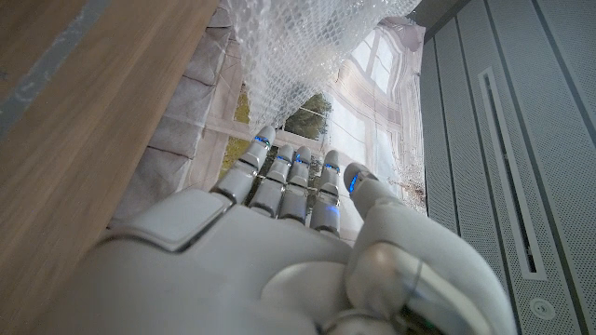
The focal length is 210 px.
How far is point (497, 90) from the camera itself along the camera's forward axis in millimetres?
1268

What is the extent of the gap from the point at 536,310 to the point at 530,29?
1408mm

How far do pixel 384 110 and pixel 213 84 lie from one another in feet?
1.951

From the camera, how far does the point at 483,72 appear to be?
1.385 m

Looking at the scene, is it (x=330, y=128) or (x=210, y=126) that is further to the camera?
(x=330, y=128)

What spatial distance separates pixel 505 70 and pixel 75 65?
1880 millimetres

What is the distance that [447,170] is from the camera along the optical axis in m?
1.382

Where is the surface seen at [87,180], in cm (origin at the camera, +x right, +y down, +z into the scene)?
(-28.9, 0.7, 27.9)

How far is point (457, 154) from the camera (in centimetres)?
136.4

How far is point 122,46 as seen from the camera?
268 mm

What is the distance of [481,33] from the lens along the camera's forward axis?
1.493 metres

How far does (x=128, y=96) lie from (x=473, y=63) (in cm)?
198.8

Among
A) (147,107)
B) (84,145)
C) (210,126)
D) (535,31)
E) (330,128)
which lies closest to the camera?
(84,145)

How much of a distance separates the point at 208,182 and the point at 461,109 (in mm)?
1702

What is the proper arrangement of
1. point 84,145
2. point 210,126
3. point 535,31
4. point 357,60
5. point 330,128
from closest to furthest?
point 84,145 → point 210,126 → point 330,128 → point 357,60 → point 535,31

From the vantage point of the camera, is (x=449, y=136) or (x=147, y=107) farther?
(x=449, y=136)

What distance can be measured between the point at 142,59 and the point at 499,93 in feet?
5.721

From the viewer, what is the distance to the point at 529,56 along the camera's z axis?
1.173 metres

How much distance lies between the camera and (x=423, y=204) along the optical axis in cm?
72.0

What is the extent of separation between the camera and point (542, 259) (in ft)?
2.898

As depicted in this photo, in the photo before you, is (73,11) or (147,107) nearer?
(73,11)

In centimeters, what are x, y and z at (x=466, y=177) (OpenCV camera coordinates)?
(100.6, 1.4, 126.8)

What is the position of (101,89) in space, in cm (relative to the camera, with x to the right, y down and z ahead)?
(-24.7, -9.7, 25.5)
